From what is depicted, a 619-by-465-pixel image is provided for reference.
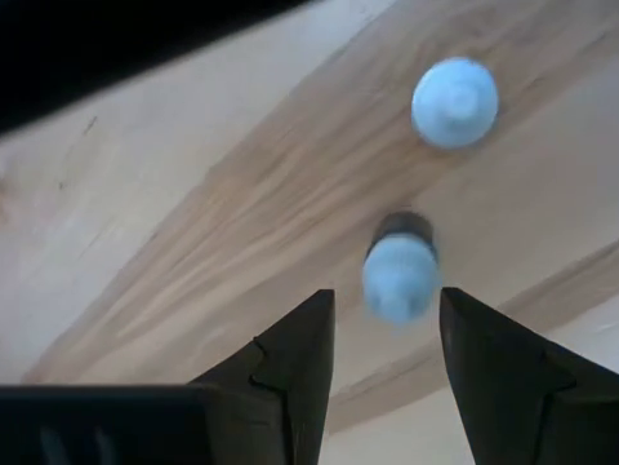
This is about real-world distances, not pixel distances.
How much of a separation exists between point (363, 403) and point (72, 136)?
0.142 meters

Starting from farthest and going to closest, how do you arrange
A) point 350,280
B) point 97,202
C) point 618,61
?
point 97,202, point 350,280, point 618,61

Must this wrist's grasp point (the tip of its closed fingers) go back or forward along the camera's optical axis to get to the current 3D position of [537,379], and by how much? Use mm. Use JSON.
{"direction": "back", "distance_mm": 50}

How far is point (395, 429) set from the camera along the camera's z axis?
0.150 metres

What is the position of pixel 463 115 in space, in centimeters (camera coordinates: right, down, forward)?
(3.1, -2.3, 8.1)

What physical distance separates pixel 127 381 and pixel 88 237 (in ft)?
0.211

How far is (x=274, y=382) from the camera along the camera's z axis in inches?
2.42

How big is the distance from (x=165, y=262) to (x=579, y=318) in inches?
5.58

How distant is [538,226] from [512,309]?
27 mm

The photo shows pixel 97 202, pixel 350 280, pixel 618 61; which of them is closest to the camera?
pixel 618 61

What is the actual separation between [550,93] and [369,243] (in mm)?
66

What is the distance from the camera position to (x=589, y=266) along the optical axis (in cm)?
11.3

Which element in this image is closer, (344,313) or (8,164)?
(344,313)

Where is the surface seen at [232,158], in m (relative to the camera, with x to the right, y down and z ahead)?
(-0.024, -0.024, 0.140)

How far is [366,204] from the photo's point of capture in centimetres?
13.0

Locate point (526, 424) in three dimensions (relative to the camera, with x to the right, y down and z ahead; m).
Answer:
(0.033, 0.029, 0.059)

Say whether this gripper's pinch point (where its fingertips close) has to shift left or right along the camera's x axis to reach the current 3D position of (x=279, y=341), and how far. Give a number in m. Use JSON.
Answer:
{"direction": "left", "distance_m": 0.027}

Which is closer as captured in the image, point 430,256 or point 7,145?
point 430,256

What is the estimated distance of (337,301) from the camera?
142 mm

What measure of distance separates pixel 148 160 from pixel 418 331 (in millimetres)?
109

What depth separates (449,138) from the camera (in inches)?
3.40

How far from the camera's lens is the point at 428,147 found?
0.391ft

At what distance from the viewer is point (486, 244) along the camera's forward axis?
0.121 m

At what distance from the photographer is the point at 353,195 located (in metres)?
0.130

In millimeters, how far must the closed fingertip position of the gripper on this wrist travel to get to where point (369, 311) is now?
33

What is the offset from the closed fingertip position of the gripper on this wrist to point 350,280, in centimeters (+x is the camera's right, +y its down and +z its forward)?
(-0.8, -0.4, 3.1)

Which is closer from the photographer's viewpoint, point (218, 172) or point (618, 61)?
point (618, 61)
